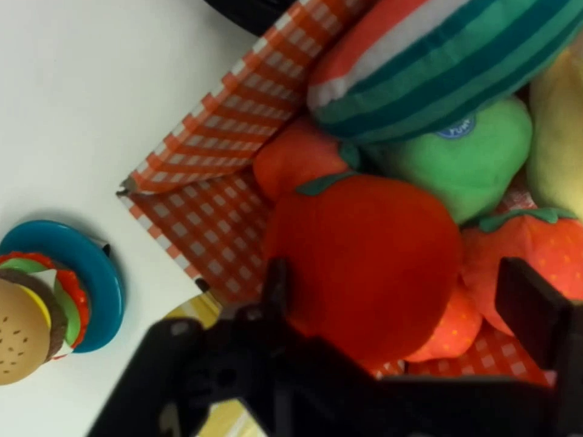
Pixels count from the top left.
Check: the surface at column 298, row 322 nearer than 200mm to camera?
A) Yes B) No
Answer:
A)
the surface at column 366, row 36 further than 200mm from cam
A) Yes B) No
Answer:
B)
Estimate depth: the surface at column 277, row 232.
A) 83mm B) 166mm
Answer:
B)
